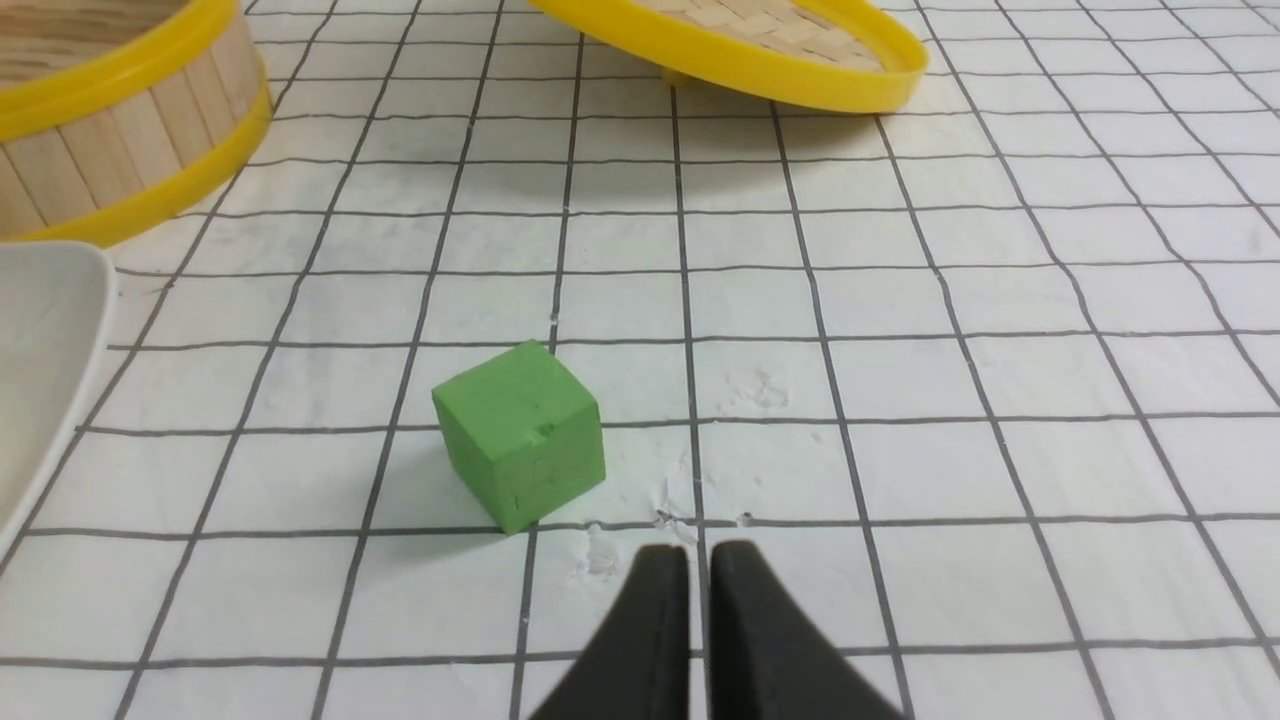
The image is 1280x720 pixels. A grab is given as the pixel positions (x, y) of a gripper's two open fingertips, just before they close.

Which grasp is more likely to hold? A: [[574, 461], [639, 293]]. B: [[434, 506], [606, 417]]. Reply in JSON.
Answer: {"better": "B", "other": "finger_hits_object"}

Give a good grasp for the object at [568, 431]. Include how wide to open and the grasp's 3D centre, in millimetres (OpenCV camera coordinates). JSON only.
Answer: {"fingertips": [[437, 508], [604, 415]], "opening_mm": 58, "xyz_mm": [-40, 25, 268]}

